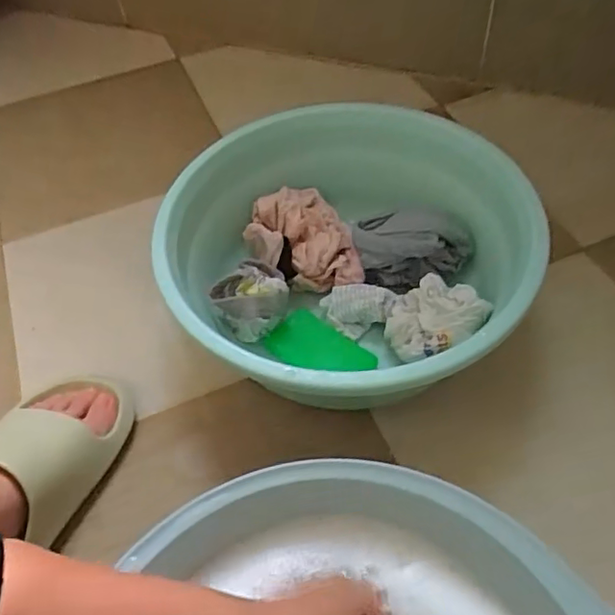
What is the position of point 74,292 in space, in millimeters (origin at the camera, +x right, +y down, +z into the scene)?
(-265, -17, 659)

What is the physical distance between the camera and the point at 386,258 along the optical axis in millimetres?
575

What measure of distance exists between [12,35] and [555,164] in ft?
3.403

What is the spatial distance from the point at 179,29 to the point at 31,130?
391 millimetres

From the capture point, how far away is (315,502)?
407mm

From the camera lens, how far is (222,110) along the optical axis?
3.456 feet

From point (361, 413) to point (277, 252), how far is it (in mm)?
178

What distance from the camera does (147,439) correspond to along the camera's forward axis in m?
0.525

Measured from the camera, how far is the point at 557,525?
46.9 cm

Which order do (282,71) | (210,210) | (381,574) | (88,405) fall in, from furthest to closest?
1. (282,71)
2. (210,210)
3. (88,405)
4. (381,574)

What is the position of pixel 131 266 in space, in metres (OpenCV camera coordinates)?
(-0.202, -0.047, 0.663)

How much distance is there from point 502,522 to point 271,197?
0.388 metres

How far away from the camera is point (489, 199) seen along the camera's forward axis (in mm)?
558

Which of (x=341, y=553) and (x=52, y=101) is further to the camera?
(x=52, y=101)

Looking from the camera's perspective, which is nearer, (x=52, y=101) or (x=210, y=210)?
(x=210, y=210)

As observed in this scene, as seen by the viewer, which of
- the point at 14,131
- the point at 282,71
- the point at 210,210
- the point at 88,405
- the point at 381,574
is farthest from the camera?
the point at 282,71

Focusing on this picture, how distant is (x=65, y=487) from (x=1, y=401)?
0.511 feet

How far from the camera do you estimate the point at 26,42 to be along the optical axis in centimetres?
114.1

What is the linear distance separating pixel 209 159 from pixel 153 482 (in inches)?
12.32

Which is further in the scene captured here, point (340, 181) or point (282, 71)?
point (282, 71)

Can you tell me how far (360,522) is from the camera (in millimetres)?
406

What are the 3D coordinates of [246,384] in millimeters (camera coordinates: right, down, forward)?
(-57, 73, 545)

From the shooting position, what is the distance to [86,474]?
1.590 feet
